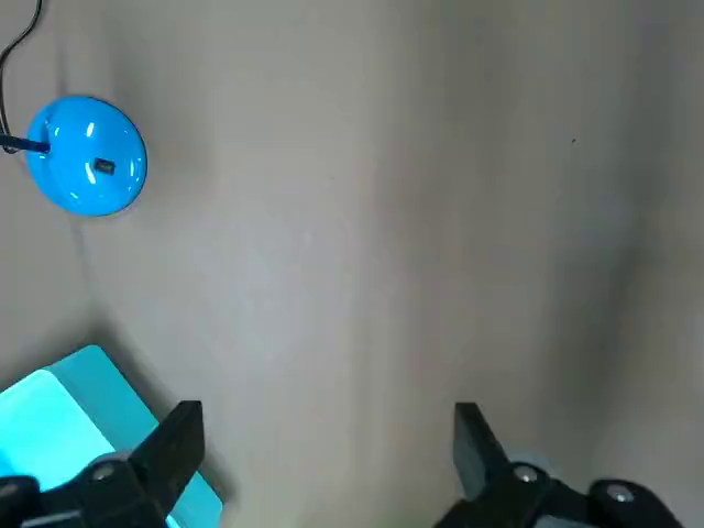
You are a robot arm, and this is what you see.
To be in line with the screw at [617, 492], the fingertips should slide 65 mm to the right.
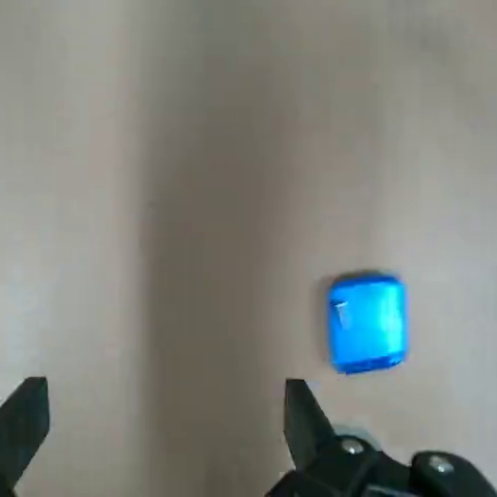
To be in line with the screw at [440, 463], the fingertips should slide 65 mm to the right.
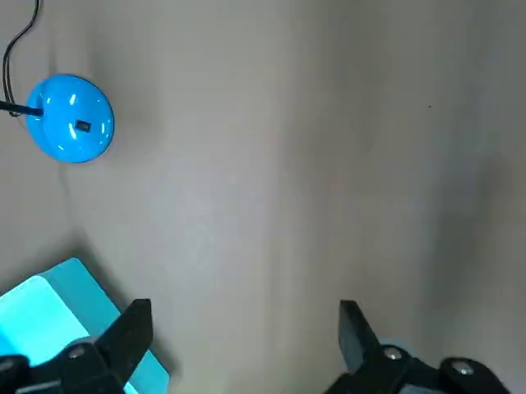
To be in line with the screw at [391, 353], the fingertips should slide 48 mm to the right.
